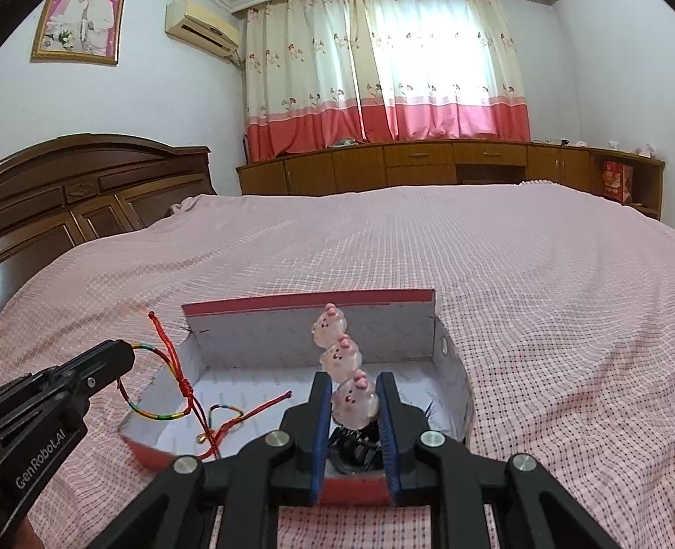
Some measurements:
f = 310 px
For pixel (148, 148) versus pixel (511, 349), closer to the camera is pixel (511, 349).
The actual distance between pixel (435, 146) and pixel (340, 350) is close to 2252mm.
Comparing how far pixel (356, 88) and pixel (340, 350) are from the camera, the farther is pixel (356, 88).
